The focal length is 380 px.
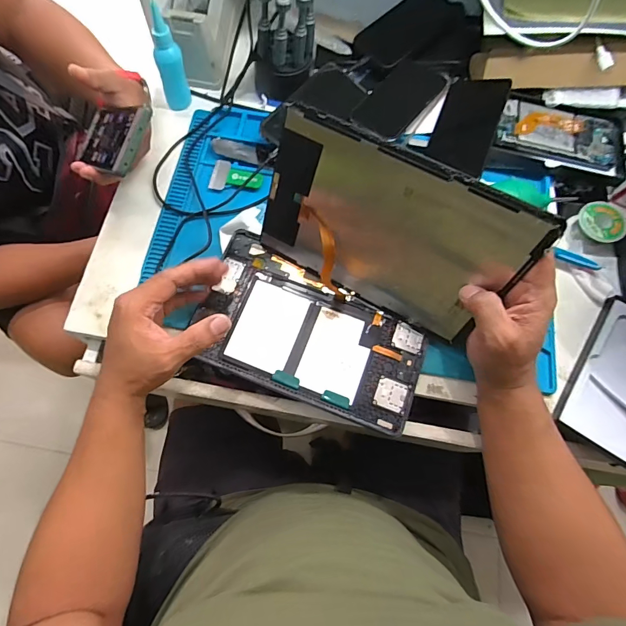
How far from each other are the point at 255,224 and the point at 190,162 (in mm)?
130

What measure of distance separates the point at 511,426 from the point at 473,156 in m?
0.325

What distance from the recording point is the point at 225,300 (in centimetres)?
43.4

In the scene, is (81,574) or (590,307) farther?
(590,307)

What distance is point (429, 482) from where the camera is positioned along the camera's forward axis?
0.618 metres

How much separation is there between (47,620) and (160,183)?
471mm

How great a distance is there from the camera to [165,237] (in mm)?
455

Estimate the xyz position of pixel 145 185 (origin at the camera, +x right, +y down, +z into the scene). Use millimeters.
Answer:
(-220, -165, 481)

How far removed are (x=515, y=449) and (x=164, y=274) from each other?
36.8 cm

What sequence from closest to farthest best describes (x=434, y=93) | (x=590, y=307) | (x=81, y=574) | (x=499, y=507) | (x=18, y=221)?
1. (x=81, y=574)
2. (x=499, y=507)
3. (x=590, y=307)
4. (x=434, y=93)
5. (x=18, y=221)

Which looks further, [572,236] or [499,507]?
[572,236]

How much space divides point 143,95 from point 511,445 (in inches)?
23.51

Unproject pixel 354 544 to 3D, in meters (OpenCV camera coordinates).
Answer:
(0.035, 0.213, 0.342)

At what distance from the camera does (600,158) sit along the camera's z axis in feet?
1.771

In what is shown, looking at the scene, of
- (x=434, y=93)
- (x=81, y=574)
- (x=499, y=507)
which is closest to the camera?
(x=81, y=574)

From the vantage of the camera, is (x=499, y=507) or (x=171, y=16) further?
(x=171, y=16)

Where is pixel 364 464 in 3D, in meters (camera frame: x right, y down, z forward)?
(0.082, 0.254, 0.626)

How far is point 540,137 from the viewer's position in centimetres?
52.8

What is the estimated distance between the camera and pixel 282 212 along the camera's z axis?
16.26 inches

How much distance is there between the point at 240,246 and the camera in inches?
17.92

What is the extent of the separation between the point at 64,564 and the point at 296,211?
0.399 meters

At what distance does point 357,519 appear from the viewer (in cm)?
38.4

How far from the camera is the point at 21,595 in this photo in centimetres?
29.5
